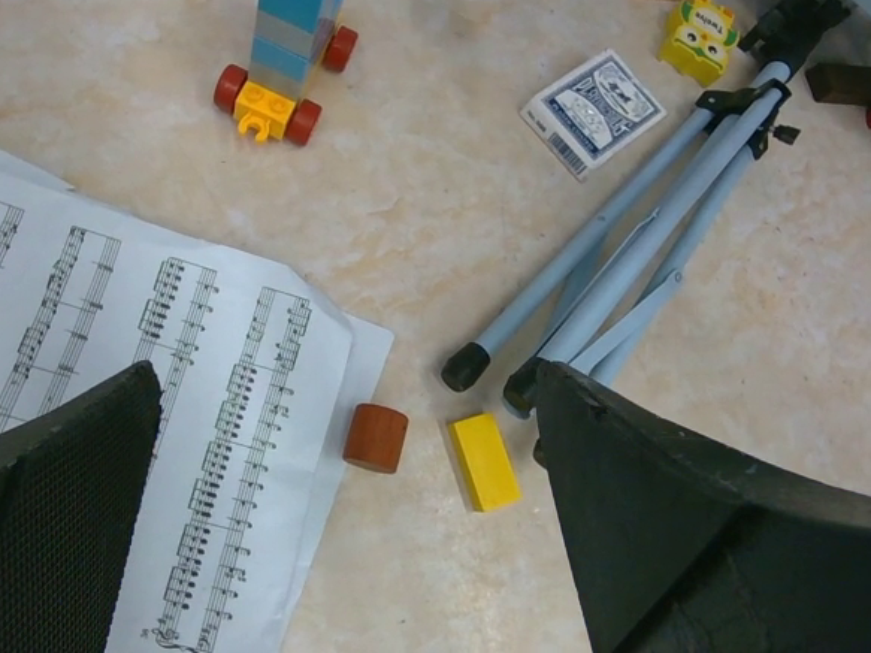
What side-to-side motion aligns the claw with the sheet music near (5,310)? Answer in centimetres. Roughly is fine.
17 centimetres to the left.
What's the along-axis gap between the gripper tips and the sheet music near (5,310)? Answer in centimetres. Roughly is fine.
12 centimetres forward.
